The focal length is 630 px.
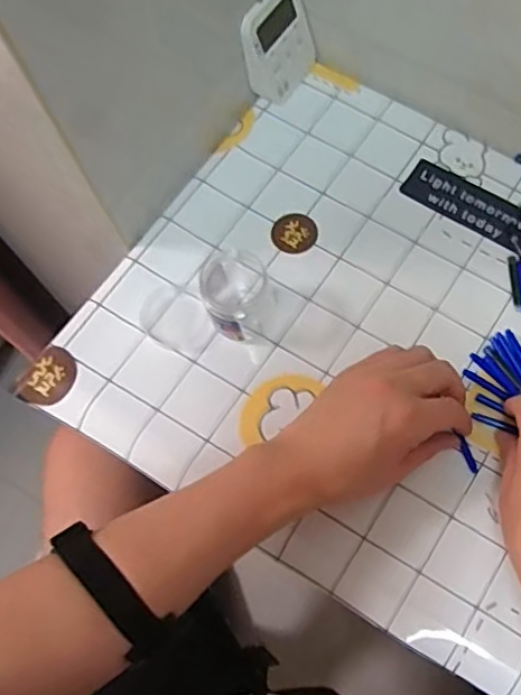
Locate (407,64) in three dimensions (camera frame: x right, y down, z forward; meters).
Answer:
(0.140, -0.257, 0.608)

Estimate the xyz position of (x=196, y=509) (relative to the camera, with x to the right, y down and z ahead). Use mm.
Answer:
(-38, 101, 393)

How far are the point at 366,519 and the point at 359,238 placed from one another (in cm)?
25.0

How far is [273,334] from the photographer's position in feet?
1.764

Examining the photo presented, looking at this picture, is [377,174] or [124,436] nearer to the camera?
[124,436]

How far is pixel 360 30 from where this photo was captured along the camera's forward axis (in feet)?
2.011

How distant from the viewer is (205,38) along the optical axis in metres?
0.588

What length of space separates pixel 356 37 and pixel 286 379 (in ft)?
1.094

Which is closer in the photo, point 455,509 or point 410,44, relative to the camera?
point 455,509

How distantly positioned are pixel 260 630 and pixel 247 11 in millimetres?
1019

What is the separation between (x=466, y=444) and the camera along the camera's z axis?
472 millimetres

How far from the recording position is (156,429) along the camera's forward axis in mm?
521

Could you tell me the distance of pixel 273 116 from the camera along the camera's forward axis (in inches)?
25.19

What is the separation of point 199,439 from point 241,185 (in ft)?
0.791

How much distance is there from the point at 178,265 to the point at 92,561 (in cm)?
26.9

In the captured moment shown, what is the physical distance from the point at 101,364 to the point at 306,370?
16.7cm

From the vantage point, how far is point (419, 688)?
1093 mm

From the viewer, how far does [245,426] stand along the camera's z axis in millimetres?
506

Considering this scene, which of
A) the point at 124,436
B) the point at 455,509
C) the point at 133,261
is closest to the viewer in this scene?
the point at 455,509

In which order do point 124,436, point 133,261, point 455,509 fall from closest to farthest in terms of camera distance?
point 455,509, point 124,436, point 133,261

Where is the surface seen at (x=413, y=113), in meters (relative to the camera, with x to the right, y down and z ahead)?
(0.151, -0.221, 0.627)

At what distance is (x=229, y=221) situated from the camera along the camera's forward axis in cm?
59.2

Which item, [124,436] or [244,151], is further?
[244,151]
